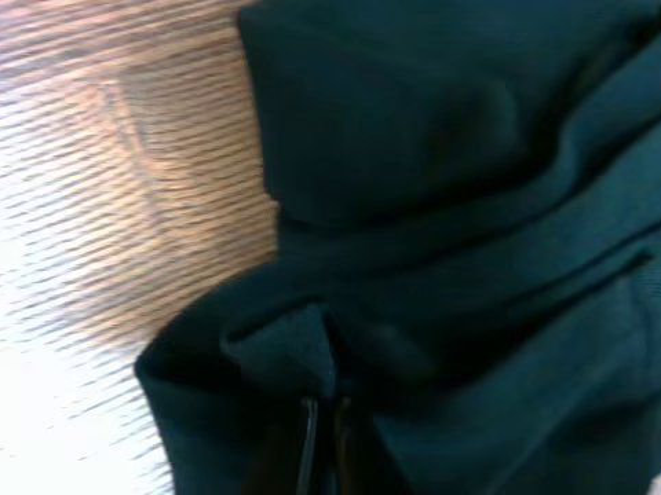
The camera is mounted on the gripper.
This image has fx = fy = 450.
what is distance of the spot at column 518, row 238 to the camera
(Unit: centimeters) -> about 13.5 cm
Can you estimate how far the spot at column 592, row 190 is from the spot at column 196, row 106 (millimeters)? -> about 124 mm
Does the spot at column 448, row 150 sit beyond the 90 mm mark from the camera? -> yes
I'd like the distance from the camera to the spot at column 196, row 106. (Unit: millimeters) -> about 104 mm
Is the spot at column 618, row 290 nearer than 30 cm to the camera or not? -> yes
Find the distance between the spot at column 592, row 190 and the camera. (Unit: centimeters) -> about 14.4 cm
